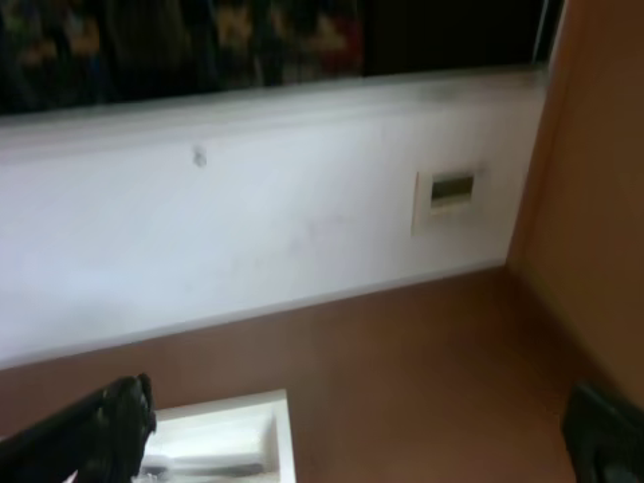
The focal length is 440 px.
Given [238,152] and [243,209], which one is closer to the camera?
[238,152]

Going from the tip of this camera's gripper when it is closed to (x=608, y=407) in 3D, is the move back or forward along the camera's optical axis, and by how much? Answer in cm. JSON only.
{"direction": "back", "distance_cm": 2.0}

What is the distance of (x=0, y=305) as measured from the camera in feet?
2.300

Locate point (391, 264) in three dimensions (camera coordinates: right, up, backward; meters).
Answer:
(0.138, -0.046, -0.854)

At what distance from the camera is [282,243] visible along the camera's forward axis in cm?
76.2

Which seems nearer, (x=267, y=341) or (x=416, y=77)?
(x=416, y=77)

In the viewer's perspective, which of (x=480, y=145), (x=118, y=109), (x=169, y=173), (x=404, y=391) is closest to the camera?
(x=118, y=109)

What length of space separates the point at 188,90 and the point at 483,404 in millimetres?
644

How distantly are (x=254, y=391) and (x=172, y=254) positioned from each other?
0.257 metres

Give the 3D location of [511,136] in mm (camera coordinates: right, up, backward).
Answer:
(339, 188, -752)

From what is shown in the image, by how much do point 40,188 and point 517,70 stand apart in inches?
28.83

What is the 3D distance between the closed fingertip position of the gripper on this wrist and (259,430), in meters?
0.584

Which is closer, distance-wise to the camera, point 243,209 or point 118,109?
point 118,109

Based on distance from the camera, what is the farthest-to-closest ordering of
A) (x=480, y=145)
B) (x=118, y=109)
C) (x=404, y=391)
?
(x=480, y=145)
(x=404, y=391)
(x=118, y=109)

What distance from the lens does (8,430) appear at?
2.233 ft

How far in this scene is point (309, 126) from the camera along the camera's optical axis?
65.6 cm

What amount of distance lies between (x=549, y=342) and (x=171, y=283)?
0.668m

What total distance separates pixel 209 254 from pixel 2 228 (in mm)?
283

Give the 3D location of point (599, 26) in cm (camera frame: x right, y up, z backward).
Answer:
(41.4, 32.2, -61.4)

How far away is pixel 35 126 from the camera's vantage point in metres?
0.576

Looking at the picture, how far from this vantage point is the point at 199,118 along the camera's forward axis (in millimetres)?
613

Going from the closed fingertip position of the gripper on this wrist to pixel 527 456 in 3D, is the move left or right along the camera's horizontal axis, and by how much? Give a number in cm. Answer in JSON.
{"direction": "right", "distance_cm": 28.5}

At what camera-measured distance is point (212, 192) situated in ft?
2.225

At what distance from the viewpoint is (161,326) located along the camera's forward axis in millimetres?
804

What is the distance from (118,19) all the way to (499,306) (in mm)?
775

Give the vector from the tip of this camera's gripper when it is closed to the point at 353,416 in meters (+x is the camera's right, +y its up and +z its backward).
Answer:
(0.042, -0.232, -0.567)

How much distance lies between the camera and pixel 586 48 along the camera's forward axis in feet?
2.109
